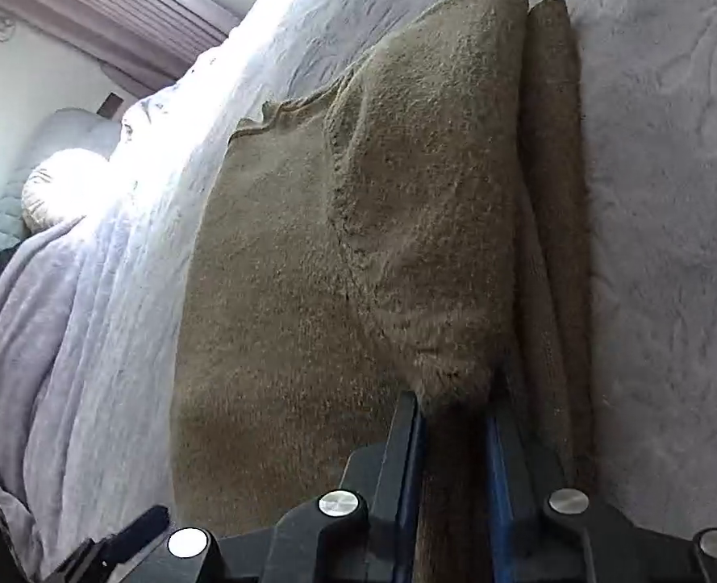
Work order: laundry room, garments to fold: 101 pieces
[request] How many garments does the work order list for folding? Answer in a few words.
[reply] 101 pieces
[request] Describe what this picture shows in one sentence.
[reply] A dark gripper reaches toward a folded brown knit garment lying on a soft, pale grey-purple cover, with bright light coming in at the upper left.
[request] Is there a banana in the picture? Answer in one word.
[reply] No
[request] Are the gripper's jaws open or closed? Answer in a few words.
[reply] Partly open
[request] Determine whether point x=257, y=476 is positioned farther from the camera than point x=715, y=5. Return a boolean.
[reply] true
